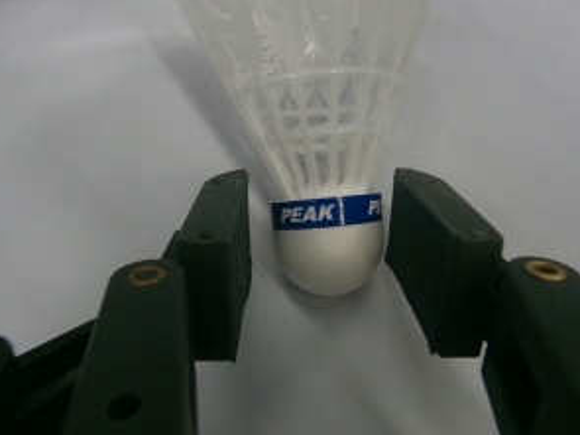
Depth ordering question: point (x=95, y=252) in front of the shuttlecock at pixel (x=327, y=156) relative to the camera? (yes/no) No.
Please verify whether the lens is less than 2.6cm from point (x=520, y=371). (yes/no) No.
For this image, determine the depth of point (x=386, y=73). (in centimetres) Approximately 9.3cm.
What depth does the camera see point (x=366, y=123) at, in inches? 3.7in, roughly.
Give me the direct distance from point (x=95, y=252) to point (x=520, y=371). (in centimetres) Estimated: 10.1cm.
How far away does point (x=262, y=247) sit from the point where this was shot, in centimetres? I'd say 11.5cm.
